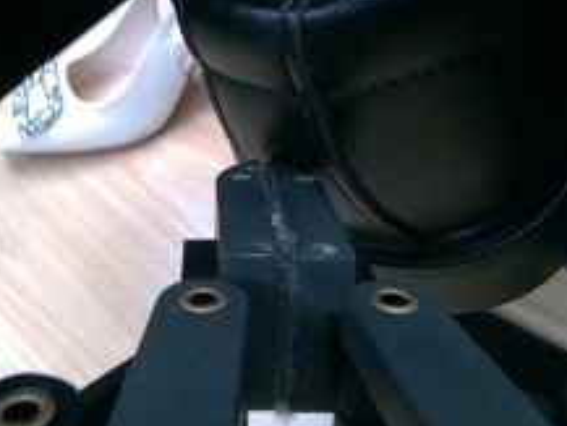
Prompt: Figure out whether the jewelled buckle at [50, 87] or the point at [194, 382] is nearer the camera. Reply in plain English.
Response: Out of the point at [194, 382] and the jewelled buckle at [50, 87], closest to the camera is the point at [194, 382].

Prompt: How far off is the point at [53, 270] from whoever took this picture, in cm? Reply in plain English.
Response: Measured from the camera, the point at [53, 270] is 32.9 centimetres away.

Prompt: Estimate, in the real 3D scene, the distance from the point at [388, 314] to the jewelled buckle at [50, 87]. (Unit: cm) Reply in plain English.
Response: The direct distance between the point at [388, 314] and the jewelled buckle at [50, 87] works out to 35.6 centimetres.

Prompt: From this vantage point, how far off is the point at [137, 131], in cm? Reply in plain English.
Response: Relative to the camera, the point at [137, 131] sits at a depth of 36.6 centimetres.

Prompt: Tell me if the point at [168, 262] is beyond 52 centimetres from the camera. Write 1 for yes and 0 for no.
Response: 0

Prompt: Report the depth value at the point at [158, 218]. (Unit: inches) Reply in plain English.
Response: The camera is separated from the point at [158, 218] by 13.2 inches.

